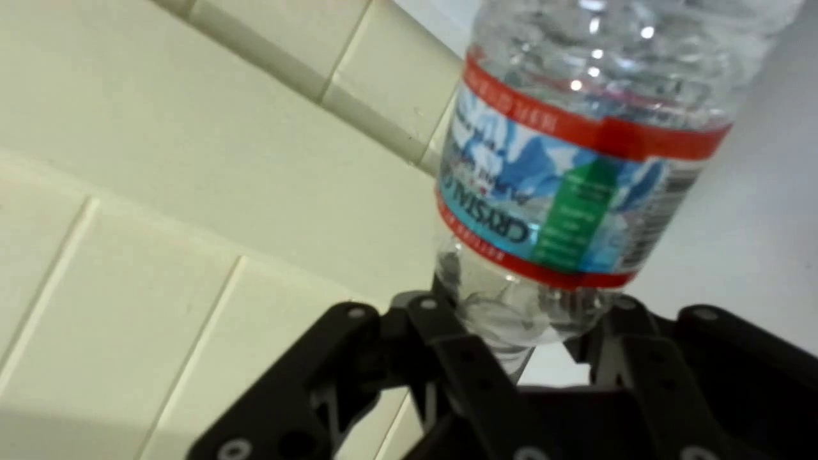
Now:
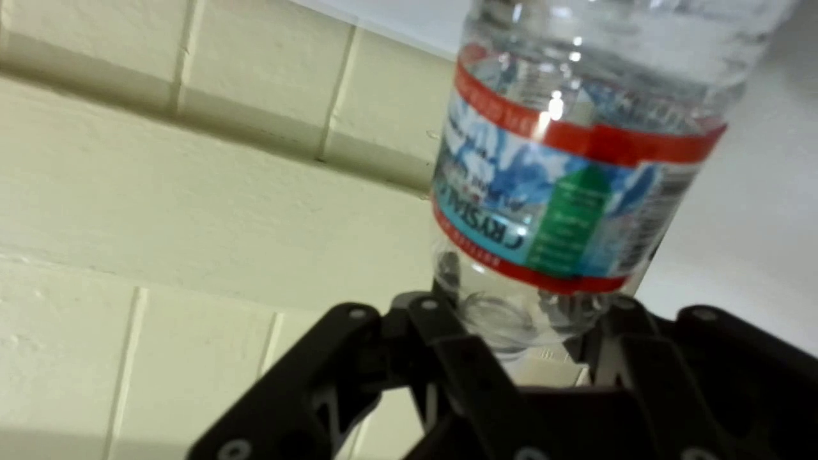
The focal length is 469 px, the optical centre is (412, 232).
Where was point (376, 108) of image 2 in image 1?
[376, 73]
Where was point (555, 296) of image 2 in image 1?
moved
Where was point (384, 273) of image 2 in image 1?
[360, 230]
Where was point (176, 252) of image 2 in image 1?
[155, 164]
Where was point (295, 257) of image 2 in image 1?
[281, 196]
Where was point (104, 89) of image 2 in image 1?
out of view
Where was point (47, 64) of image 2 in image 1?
out of view
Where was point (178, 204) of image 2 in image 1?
[173, 111]
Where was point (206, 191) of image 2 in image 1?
[206, 106]
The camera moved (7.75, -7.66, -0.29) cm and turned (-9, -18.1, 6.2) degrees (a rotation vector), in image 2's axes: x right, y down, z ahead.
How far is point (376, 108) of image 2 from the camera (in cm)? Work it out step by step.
Same point in image 1: (376, 73)
Lens distortion: small
With the camera's turn undone = (376, 73) rotated by (9, 18.1, -6.2) degrees = (506, -22)
Parallax in x = 506 - 376 = 130 px
Pixels from centre = 506 - 412 = 94 px
Depth = (focal length * move right - pixels from centre * move ahead) / parallax = (469 * 7.75 - 94 * (-0.29)) / 130 = (3634.75 - (-27.26)) / 130 = 3662.01 / 130 = 28.2 cm
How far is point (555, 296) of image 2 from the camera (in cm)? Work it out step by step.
Same point in image 1: it moved, so can't triangulate
Depth by eye ≈ 12.2 cm
